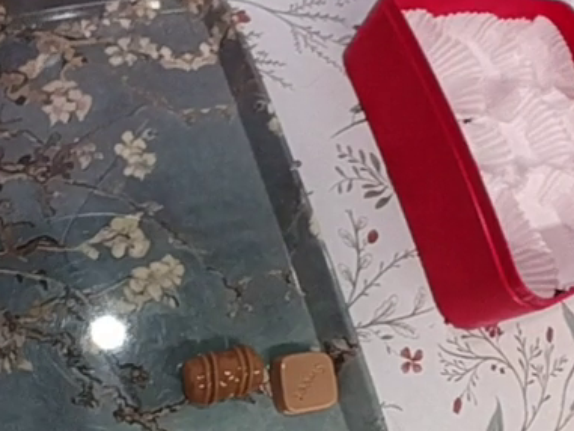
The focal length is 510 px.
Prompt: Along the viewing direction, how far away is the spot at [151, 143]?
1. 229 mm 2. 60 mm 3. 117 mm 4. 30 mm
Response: 1

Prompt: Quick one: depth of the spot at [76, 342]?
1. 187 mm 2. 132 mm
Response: 1

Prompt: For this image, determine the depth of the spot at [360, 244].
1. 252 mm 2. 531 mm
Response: 1

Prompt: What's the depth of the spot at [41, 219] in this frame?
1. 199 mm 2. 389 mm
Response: 1

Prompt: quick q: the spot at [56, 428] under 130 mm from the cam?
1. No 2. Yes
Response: 1

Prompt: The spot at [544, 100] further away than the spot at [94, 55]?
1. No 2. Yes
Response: 2

